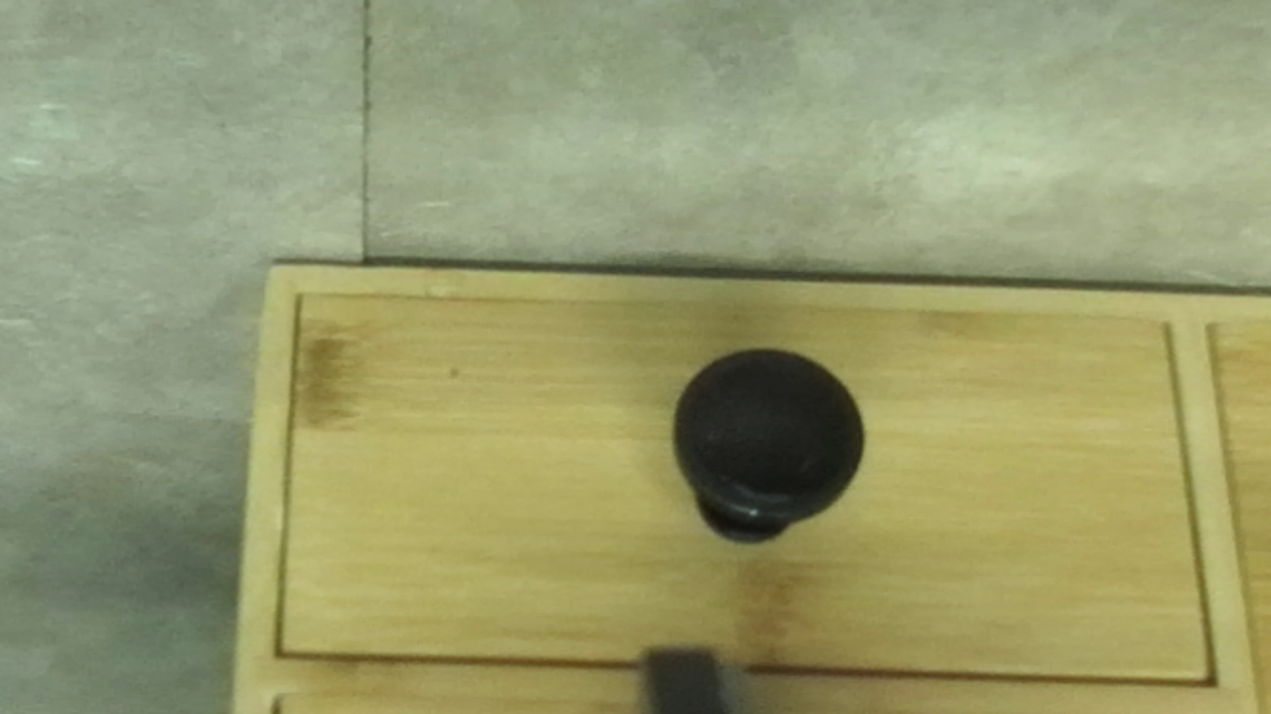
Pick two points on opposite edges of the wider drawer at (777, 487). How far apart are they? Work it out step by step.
True size ~ 15.3 cm
Opposite edges: (287, 474), (1186, 499)
Apparent size = sqrt((1186 - 287)**2 + (499 - 474)**2) = 899 px
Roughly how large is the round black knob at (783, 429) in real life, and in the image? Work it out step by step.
True size ~ 2.9 cm
Opposite edges: (685, 478), (850, 396)
Apparent size = sqrt((850 - 685)**2 + (478 - 396)**2) = 184 px
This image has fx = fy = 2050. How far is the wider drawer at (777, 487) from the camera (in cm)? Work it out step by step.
Depth = focal length * true size / apparent size = 2050 * 15.3 / 899 = 34.9 cm
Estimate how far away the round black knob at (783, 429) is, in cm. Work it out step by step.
Depth = focal length * true size / apparent size = 2050 * 2.9 / 184 = 32.3 cm
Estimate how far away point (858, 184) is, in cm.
34.7
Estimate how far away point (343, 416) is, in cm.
35.3
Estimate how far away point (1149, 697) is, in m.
0.335
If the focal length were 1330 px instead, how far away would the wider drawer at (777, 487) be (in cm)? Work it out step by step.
Depth = focal length * true size / apparent size = 1330 * 15.3 / 899 = 22.6 cm
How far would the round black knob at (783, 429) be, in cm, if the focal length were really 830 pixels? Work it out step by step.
Depth = focal length * true size / apparent size = 830 * 2.9 / 184 = 13.1 cm
